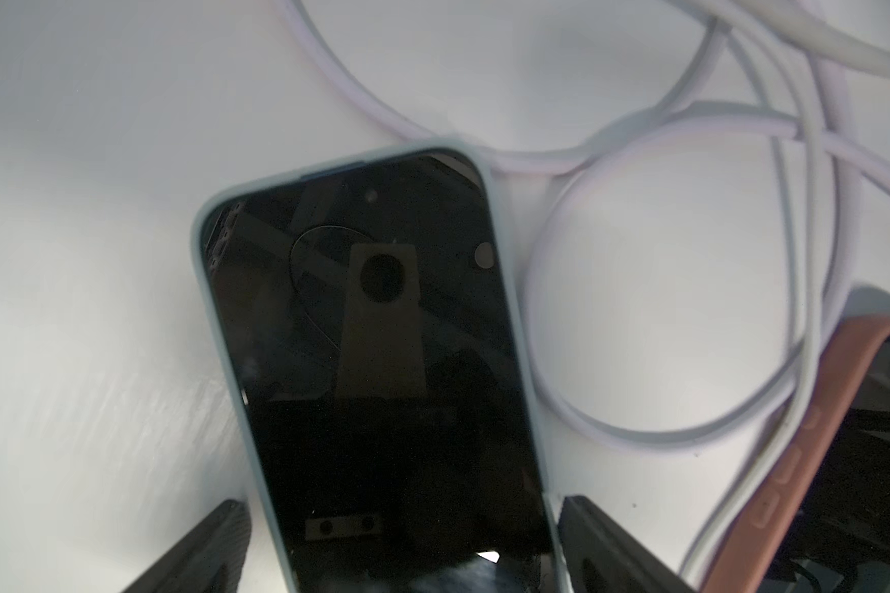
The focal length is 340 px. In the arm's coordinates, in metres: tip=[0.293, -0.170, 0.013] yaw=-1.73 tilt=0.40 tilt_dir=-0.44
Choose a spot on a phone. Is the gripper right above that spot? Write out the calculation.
Phone: at (386, 432)
Spot straight below the gripper: (407, 494)
Error right in the image ~ -0.006 m
Error up in the image ~ 0.018 m
Image right, in the arm's axes = (cos(yaw), sin(yaw)) = (cos(-1.73), sin(-1.73)) = (-0.159, -0.987)
Image up, in the arm's axes = (-sin(yaw), cos(yaw)) = (0.987, -0.159)
Move = error right * image right + error up * image up = -0.006 * (-0.159, -0.987) + 0.018 * (0.987, -0.159) = (0.019, 0.003) m
Goal = tip + move = (0.293, -0.170) + (0.019, 0.003) = (0.312, -0.167) m
Distance to move = sqrt(0.019**2 + 0.003**2) = 0.019 m
Lined up (within 0.02 m)? 0.019 < 0.02, so yes
